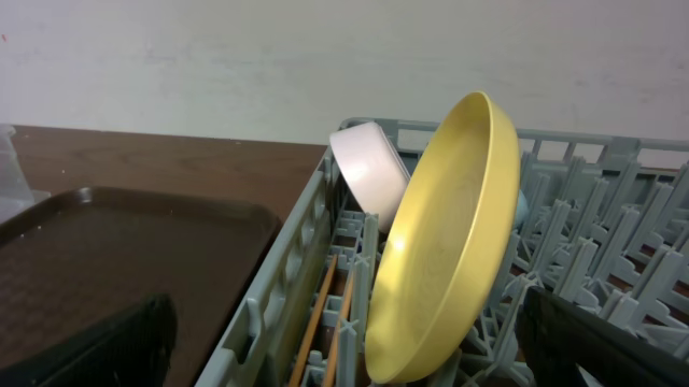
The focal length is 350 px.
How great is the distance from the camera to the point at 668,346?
260 mm

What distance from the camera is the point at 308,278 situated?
284 mm

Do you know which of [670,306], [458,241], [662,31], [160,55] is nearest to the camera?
[458,241]

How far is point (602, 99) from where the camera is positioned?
51.9 cm

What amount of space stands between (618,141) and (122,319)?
0.511 meters

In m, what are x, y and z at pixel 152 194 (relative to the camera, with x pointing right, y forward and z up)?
(-0.244, 0.449, -0.003)

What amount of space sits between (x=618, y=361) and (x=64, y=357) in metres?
0.098

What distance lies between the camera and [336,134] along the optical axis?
13.42 inches

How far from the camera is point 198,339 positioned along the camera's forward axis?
0.279 meters

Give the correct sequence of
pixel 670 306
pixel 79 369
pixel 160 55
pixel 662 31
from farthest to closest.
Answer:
pixel 160 55 > pixel 662 31 > pixel 670 306 > pixel 79 369

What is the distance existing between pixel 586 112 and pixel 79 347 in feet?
2.129

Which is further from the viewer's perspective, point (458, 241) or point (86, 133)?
point (86, 133)

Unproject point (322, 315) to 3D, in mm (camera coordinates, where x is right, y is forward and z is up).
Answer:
(-15, 288, -102)

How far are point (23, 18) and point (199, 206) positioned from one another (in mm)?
494

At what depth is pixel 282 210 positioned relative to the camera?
444mm

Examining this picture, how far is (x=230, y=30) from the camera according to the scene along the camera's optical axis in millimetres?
543

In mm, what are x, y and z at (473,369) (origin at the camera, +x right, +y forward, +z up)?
(95, 251, -129)

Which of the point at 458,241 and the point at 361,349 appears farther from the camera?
the point at 361,349

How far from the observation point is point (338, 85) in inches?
22.03

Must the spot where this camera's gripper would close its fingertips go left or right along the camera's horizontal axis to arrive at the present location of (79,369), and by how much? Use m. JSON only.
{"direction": "left", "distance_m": 0.047}

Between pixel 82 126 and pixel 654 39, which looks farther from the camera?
pixel 82 126

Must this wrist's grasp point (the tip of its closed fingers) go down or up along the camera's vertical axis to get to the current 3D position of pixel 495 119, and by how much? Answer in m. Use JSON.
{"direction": "up", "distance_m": 0.069}

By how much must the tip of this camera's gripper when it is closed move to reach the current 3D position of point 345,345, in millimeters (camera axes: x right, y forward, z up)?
(2, 94, -49)

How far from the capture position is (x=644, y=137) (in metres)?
0.536

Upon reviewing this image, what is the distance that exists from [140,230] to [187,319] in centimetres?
16.0

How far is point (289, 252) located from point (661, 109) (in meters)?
0.604

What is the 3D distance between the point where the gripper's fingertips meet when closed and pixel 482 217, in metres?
0.076
